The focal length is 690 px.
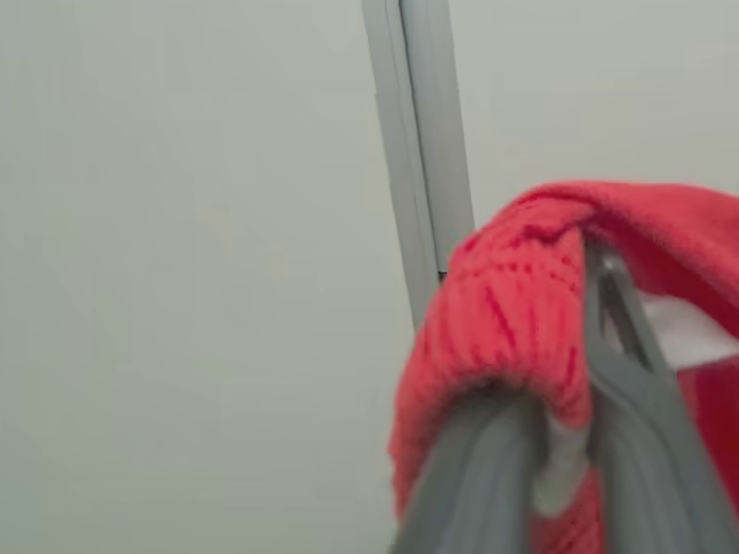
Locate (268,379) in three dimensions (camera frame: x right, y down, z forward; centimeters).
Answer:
(-5.7, 6.1, 46.8)

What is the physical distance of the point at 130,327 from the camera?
43.4cm

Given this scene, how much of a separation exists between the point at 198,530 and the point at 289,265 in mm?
169

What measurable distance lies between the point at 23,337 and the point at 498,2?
0.334m

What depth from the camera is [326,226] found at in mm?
454

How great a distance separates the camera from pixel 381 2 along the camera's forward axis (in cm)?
43.9

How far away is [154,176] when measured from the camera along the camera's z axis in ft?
1.366

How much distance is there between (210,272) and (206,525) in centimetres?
15.7

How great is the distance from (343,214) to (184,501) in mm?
192

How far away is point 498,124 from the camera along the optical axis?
47.7cm

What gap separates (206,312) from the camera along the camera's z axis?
17.49 inches

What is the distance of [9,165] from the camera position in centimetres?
39.3

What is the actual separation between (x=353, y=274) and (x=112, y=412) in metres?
0.150

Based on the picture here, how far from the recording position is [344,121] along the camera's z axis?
1.464 ft

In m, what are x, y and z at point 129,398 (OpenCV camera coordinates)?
(-0.127, 0.065, 0.443)

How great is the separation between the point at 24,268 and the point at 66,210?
0.114 feet

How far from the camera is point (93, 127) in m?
0.401

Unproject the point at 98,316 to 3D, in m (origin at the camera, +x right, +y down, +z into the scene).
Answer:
(-0.138, 0.019, 0.426)
